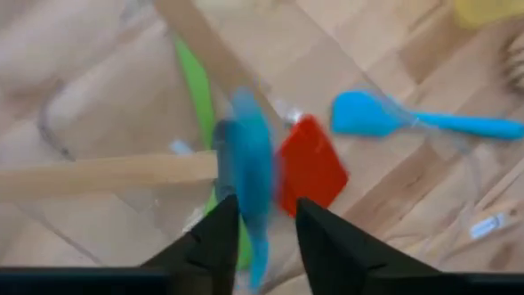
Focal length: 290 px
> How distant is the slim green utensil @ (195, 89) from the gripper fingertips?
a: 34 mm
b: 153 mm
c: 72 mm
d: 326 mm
b
